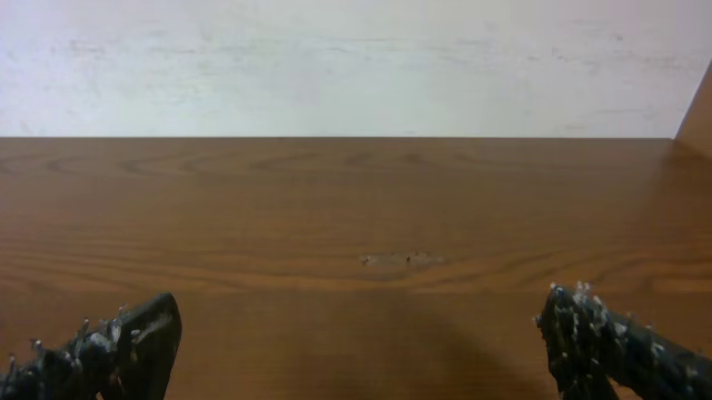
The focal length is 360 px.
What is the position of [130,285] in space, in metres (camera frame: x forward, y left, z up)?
(0.333, 0.207, -0.081)

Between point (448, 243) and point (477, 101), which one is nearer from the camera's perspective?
point (448, 243)

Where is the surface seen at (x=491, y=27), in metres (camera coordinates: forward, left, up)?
(0.515, -0.199, 0.246)

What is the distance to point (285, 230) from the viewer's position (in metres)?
0.404

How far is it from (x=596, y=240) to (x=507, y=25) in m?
0.323

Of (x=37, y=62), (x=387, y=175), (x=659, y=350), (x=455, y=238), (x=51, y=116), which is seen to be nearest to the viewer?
(x=659, y=350)

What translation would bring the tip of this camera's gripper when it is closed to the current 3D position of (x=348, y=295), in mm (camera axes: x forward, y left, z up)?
(228, 3, -52)

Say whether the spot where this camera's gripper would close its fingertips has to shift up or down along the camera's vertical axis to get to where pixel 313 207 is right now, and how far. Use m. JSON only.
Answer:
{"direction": "up", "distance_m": 0.024}

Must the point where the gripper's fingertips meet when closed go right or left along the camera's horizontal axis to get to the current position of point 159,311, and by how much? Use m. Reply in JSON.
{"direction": "left", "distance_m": 0.046}

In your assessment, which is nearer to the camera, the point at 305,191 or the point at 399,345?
the point at 399,345

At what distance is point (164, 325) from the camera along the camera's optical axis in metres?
0.086

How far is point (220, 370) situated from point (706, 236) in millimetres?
507

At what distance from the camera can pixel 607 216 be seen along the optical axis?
425mm

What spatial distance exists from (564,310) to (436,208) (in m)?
0.360

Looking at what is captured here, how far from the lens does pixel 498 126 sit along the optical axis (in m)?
0.591

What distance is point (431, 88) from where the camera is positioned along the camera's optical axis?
0.559 metres

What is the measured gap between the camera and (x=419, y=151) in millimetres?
574

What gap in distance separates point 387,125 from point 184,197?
32.5cm

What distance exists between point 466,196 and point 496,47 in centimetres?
23.9

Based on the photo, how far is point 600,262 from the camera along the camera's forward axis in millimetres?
356

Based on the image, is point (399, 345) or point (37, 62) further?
point (37, 62)

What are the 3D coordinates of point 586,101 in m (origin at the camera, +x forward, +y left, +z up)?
(0.569, -0.372, 0.154)

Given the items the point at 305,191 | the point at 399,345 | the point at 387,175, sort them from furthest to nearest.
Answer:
the point at 387,175 > the point at 305,191 > the point at 399,345

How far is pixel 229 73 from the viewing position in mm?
549

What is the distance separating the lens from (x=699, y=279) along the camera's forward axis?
0.336 meters

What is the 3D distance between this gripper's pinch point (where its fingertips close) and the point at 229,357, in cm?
21.6

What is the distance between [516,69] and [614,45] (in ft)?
0.462
